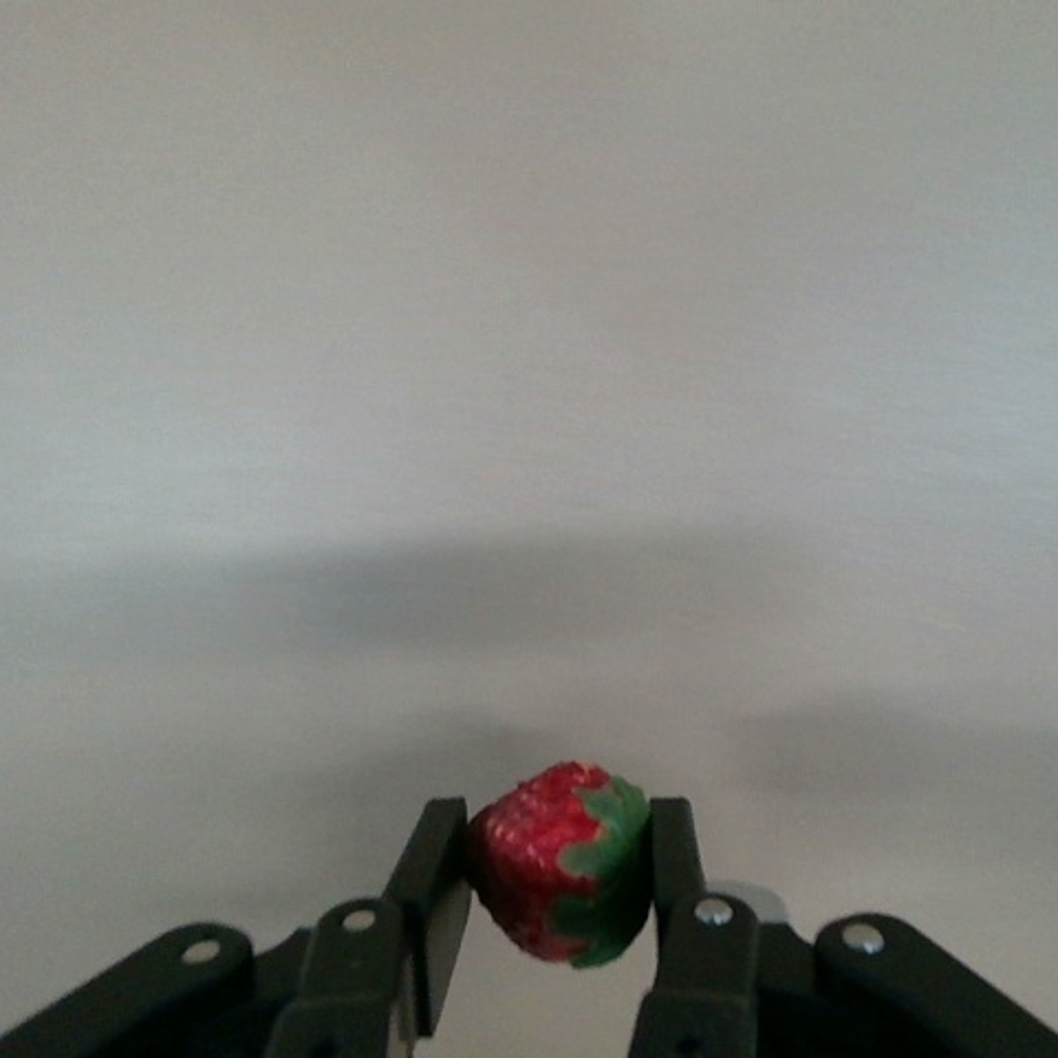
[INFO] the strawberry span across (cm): 2.9
